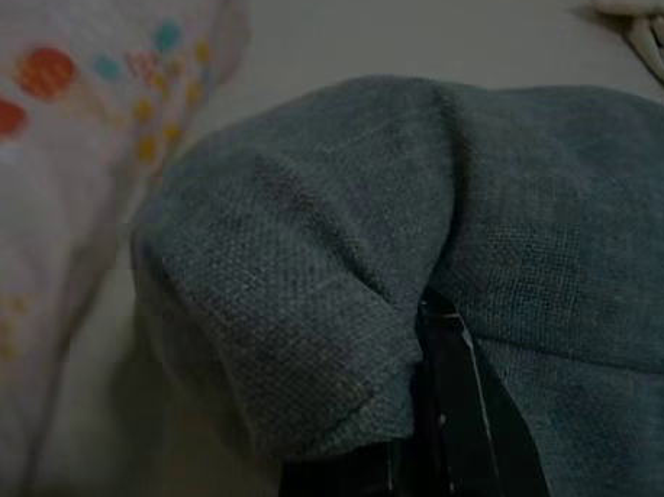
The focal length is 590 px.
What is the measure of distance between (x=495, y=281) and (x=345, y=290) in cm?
4.2

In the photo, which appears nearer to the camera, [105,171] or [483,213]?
[483,213]

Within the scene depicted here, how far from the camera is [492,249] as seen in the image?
4.15 inches

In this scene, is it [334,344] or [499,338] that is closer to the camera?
[334,344]

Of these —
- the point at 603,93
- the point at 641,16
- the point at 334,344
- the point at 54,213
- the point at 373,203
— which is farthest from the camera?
the point at 641,16

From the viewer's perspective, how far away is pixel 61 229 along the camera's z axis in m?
0.296

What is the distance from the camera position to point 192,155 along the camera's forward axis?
108 millimetres

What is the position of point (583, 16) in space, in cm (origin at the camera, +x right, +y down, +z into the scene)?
(33.3, -30.7, 77.0)

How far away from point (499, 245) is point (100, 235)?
0.275 meters

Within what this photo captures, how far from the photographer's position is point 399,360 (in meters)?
0.073

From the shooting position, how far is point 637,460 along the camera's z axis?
0.101m

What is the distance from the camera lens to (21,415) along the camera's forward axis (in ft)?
0.890

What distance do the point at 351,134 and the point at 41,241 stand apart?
0.230m

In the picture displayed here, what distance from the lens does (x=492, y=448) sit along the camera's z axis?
2.73 inches

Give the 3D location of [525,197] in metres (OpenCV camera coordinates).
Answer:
(0.035, -0.009, 0.107)

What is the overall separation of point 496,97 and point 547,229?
0.112 ft

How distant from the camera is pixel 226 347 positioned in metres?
0.072

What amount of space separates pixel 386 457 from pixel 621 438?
55 millimetres

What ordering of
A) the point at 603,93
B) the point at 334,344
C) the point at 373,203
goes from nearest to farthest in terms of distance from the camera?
the point at 334,344 < the point at 373,203 < the point at 603,93

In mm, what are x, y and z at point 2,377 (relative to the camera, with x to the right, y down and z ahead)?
(-142, 56, 260)

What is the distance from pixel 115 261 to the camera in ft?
1.252

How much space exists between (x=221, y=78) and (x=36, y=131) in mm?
214

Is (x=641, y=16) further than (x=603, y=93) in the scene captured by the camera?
Yes
